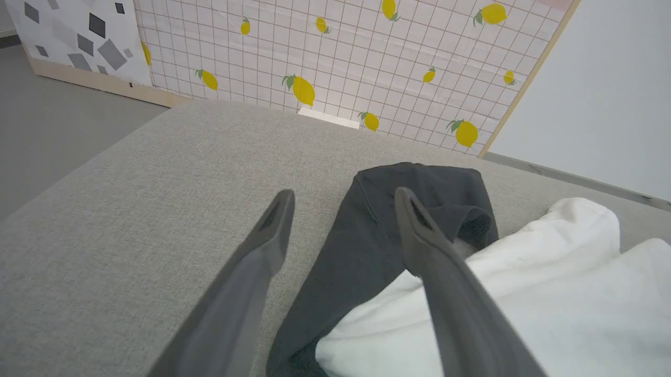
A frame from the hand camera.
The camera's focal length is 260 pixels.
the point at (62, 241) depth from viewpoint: 19.1 centimeters
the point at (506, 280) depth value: 20.7 centimeters
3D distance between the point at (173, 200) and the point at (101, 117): 100.5 centimeters
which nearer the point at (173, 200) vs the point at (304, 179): the point at (173, 200)
